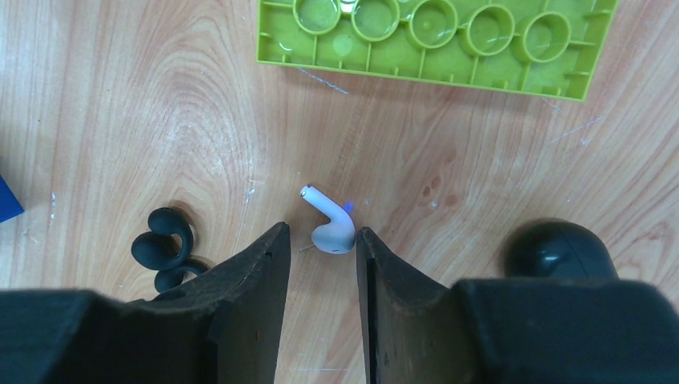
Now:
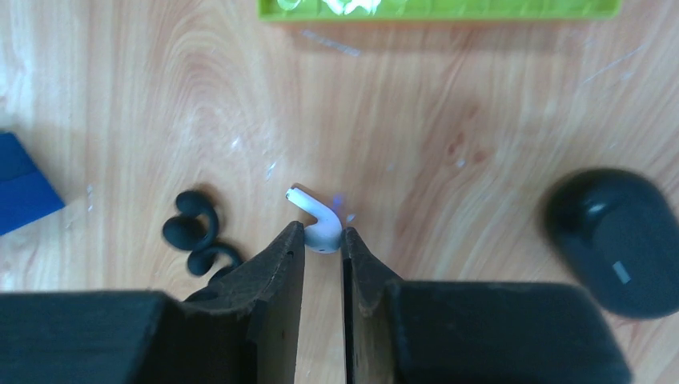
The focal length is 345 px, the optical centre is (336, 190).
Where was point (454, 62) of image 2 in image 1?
[436, 112]
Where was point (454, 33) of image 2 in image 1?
[438, 86]
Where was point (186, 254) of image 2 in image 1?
[155, 270]
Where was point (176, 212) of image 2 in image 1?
[148, 228]
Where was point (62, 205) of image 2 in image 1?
[22, 210]
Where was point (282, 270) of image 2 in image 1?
on the gripper
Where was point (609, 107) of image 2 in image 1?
[569, 167]
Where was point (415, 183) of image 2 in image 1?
[389, 219]
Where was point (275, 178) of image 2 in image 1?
[253, 202]
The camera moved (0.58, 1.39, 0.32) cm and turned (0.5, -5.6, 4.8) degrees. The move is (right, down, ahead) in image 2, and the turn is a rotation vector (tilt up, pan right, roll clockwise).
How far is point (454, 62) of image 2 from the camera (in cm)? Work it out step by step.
Same point in image 1: (436, 112)
Lens distortion: small
With the camera's turn undone = (436, 112) rotated by (-0.5, 5.6, -4.8) degrees = (466, 103)
Parallax in y = 103 - 62 = 41 px
Pixels from centre = 103 - 190 = -87 px
Depth = (focal length * move down - pixels from centre * move ahead) / parallax = (345 * 1.39 - (-87) * 0.32) / 41 = (479.55 - (-27.84)) / 41 = 507.39 / 41 = 12.4 cm
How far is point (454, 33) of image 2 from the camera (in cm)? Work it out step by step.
Same point in image 1: (438, 86)
Lens distortion: small
With the camera's turn undone = (438, 86) rotated by (-0.5, 5.6, -4.8) degrees = (466, 76)
Parallax in y = 76 - 33 = 43 px
Pixels from centre = 76 - 190 = -114 px
Depth = (focal length * move down - pixels from centre * move ahead) / parallax = (345 * 1.39 - (-114) * 0.32) / 43 = (479.55 - (-36.48)) / 43 = 516.03 / 43 = 12.0 cm
